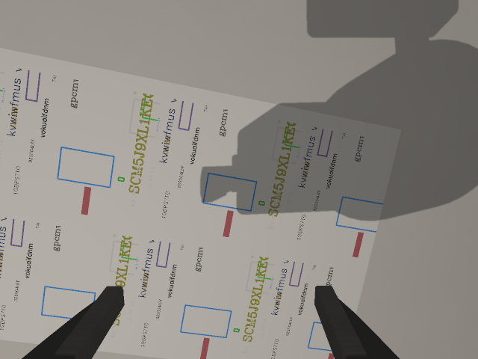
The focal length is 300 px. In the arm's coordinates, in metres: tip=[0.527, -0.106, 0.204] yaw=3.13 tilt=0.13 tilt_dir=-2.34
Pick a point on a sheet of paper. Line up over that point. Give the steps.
Sheet of paper: at (179, 212)
Going straight down, the gripper lands at: (217, 224)
Gap right in the image ≈ -0.027 m
Gap up in the image ≈ 0.010 m
Image right, in the arm's axes = (cos(yaw), sin(yaw)) = (cos(3.13), sin(3.13)) = (-1.000, 0.012)
Image up, in the arm's axes = (-sin(yaw), cos(yaw)) = (-0.012, -1.000)
Move = gap right × image right + gap up × image up = -0.027 × (-1.000, 0.012) + 0.010 × (-0.012, -1.000) = (0.027, -0.010) m
Goal = tip + move = (0.527, -0.106) + (0.027, -0.010) = (0.554, -0.116) m
Length of the move = √(0.027² + (-0.010)²) = 0.029 m
Lined up before the move (within 0.02 m)? 0.029 ≥ 0.02, so no
